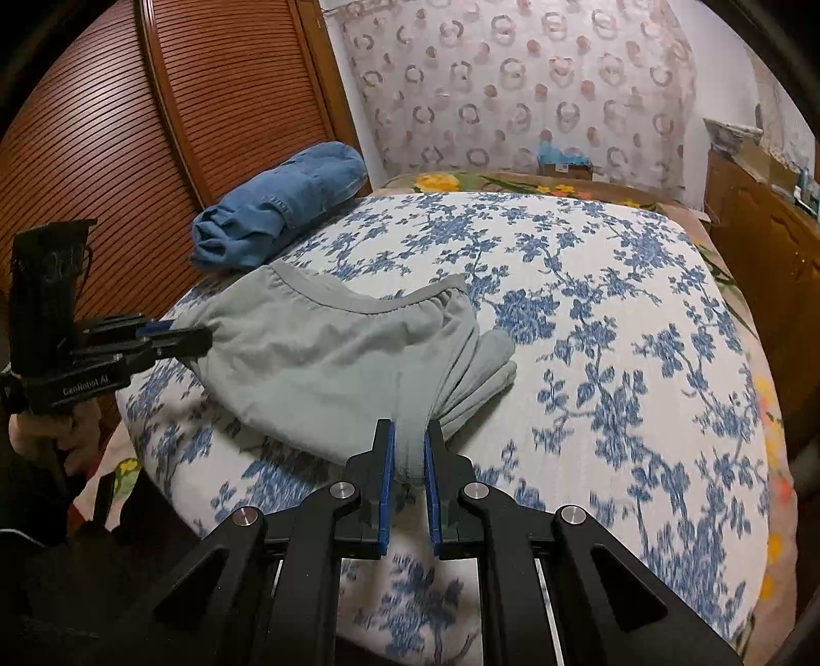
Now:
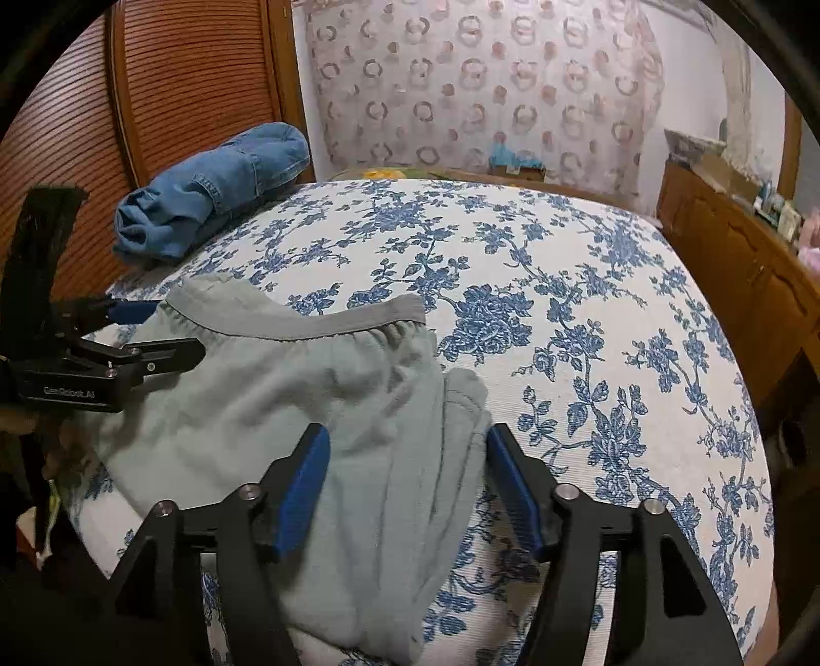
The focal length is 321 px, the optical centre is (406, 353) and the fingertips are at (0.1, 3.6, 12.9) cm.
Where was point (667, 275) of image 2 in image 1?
[686, 275]
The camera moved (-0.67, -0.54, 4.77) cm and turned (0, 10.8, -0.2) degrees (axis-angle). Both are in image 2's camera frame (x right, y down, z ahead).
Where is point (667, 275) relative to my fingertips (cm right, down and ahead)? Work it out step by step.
Same point in image 1: (686, 275)
Lens distortion: too large to triangulate
Depth ≈ 20.0 cm
Right of the camera ≈ 22.3 cm
Down from the camera ≈ -6.6 cm
From the fingertips = (right, down, depth) - fingertips = (22.3, -6.6, 20.0) - (0.1, 3.6, 12.9) = (22.2, -10.2, 7.1) cm
Between the fingers? no
